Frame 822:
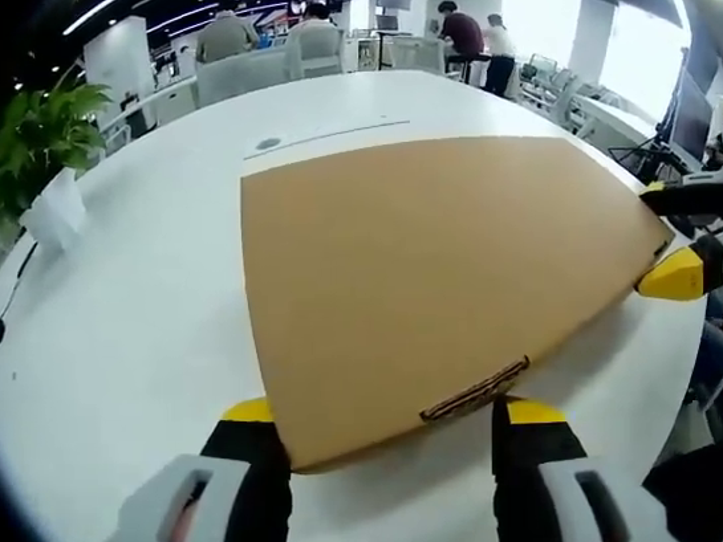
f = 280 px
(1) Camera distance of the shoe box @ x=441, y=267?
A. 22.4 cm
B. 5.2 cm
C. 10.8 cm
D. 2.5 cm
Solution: C
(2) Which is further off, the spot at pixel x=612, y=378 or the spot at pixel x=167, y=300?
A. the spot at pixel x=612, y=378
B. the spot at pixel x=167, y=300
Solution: B
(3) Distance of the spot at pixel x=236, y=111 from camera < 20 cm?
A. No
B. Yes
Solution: A
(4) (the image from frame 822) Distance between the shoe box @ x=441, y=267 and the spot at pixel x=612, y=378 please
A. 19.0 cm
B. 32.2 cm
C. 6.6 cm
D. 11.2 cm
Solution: A
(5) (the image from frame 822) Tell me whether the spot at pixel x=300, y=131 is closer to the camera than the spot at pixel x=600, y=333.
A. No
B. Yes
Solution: A
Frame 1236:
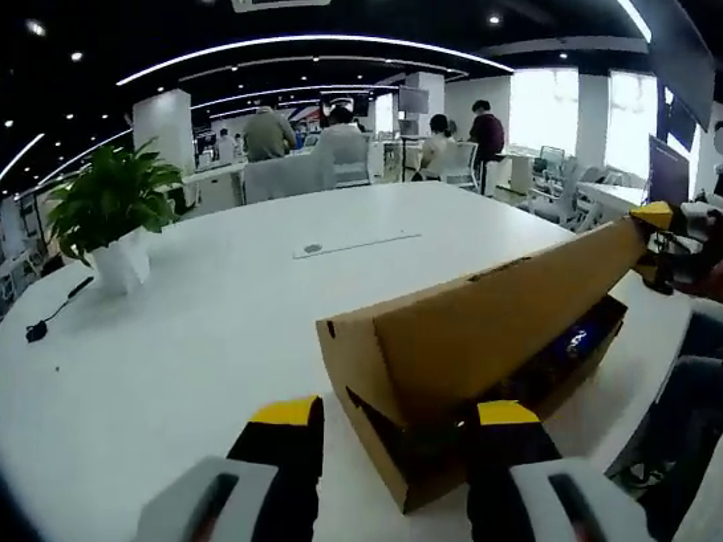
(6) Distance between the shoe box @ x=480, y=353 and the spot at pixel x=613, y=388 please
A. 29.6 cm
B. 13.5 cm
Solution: A
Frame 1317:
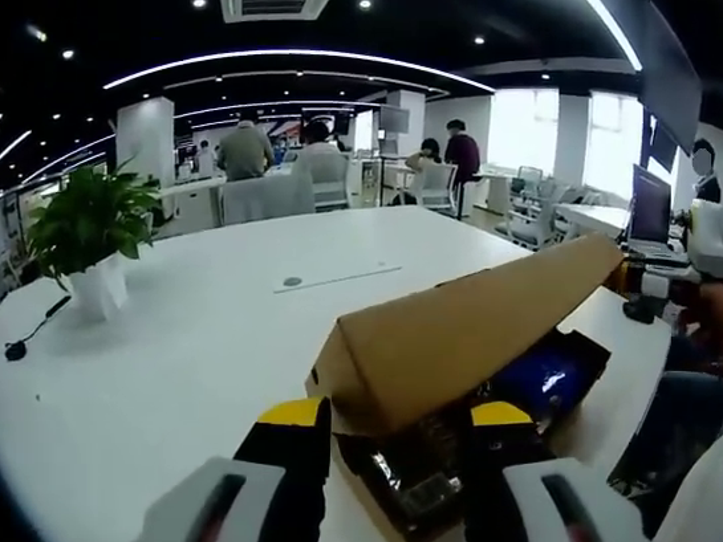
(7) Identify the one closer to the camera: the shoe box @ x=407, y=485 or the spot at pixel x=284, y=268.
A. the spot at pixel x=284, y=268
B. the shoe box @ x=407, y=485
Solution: B
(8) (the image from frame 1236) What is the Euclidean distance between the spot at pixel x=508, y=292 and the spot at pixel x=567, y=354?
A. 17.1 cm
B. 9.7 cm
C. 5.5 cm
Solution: A
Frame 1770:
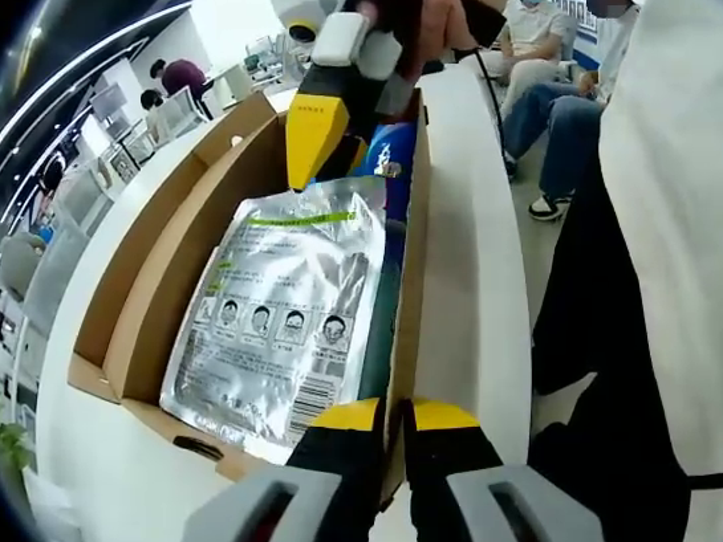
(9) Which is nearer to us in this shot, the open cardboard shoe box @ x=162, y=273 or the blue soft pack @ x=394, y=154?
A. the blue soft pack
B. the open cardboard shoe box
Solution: B
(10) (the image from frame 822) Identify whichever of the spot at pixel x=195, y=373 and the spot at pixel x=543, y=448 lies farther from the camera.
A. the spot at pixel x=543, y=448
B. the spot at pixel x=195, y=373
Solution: B
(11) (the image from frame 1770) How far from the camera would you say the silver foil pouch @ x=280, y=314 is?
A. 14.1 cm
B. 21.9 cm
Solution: A
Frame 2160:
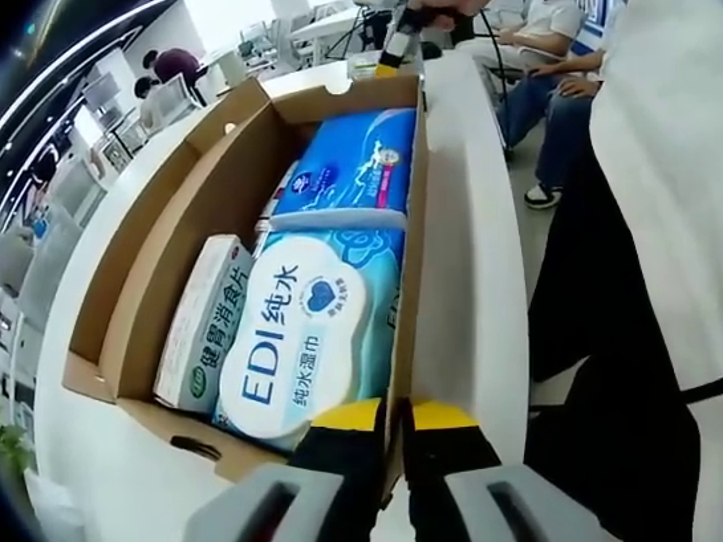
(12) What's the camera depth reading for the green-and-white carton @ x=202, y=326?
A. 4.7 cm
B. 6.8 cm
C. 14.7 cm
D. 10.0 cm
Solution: C
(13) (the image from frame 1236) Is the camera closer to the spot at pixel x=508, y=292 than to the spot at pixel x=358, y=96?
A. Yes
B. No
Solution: A
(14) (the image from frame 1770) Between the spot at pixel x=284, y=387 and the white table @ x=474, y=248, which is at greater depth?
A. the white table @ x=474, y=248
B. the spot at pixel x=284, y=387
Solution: A
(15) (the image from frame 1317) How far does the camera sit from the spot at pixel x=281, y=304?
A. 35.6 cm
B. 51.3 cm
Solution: B
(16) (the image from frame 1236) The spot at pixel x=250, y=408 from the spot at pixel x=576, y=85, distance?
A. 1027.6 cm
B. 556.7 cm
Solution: B
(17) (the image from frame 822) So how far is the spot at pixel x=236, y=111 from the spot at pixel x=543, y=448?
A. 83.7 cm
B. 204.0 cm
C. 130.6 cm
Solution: A
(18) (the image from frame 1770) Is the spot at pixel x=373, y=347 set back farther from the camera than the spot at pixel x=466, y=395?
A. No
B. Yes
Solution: A
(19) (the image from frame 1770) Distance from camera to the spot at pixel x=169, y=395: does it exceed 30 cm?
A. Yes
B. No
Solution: B
